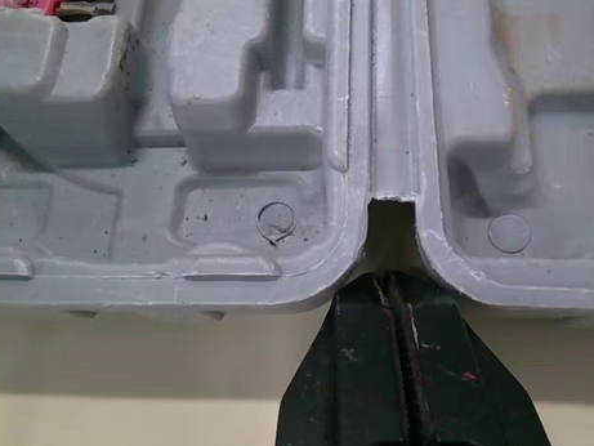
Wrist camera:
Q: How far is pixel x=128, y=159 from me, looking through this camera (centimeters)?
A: around 11.2 cm
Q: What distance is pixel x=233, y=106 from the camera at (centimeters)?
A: around 10.0 cm
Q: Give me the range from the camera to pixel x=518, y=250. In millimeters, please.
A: around 92 mm
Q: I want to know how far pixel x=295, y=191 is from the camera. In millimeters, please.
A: around 103 mm
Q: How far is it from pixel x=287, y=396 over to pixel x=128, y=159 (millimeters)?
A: around 70 mm
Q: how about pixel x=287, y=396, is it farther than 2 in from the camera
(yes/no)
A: yes
